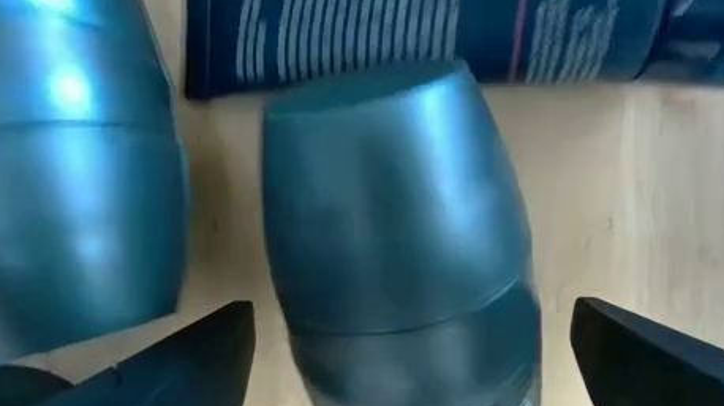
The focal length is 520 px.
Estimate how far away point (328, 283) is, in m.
0.073
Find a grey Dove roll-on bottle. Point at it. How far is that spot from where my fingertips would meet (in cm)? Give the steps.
Where the fingertips would meet: at (426, 328), depth ≈ 10.9 cm
Grey Dove roll-on bottle: at (395, 217), depth ≈ 6.9 cm
Ahead = object depth - fingertip depth = 6.9 - 10.9 = -4.0 cm
Right of the fingertips ≈ -0.8 cm
Down from the fingertips ≈ -2.2 cm
Distance = sqrt(ahead^2 + right^2 + down^2) = sqrt((-4.0)^2 + (-0.8)^2 + (-2.2)^2) = 4.6 cm
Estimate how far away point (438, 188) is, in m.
0.069
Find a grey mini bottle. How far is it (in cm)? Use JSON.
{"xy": [29, 166], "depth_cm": 7.2}
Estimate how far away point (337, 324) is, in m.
0.074
